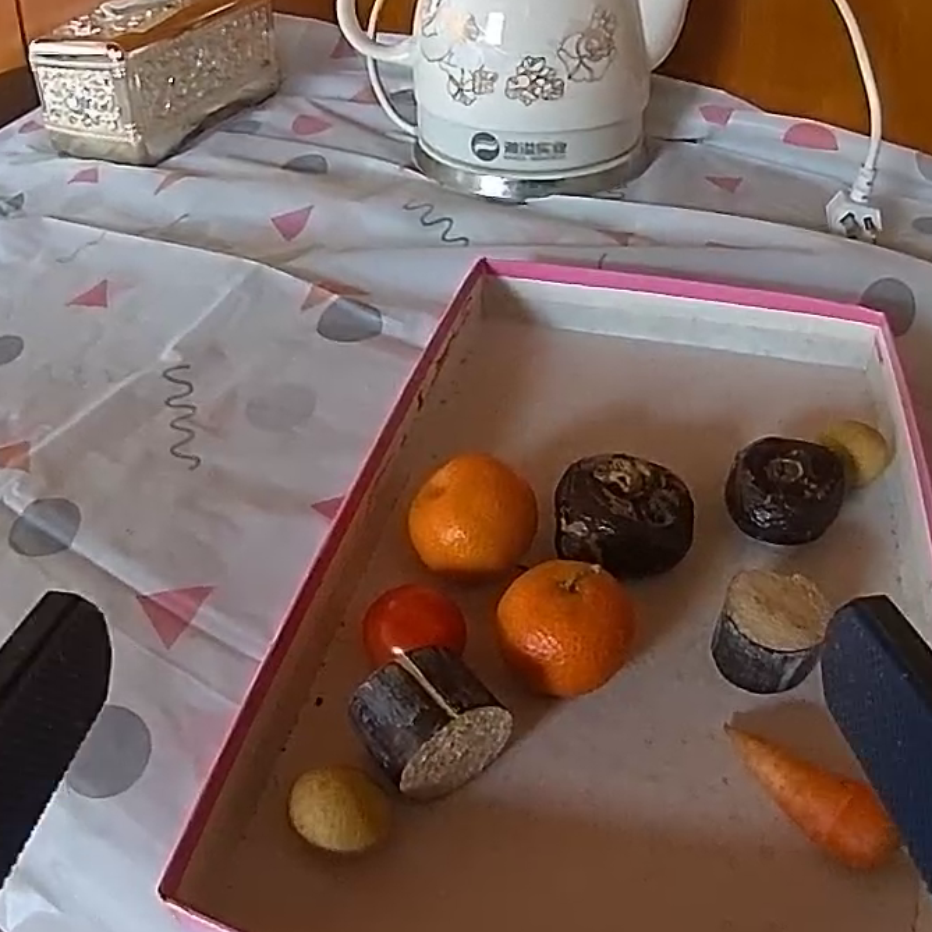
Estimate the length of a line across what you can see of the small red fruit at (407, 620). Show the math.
True size ≈ 2.9 cm
Opposite edges: (361, 625), (464, 616)
Size in pixels = √((464 - 361)² + (625 - 616)²) = 103 px
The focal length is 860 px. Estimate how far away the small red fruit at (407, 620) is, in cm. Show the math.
Distance from the camera = focal length · true size / size in pixels = 860 · 2.9 / 103 = 24.2 cm
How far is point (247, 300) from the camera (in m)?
0.407
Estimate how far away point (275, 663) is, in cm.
21.2
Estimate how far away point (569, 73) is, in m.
0.461
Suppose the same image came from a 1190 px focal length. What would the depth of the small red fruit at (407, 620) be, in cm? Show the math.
Distance from the camera = focal length · true size / size in pixels = 1190 · 2.9 / 103 = 33.5 cm
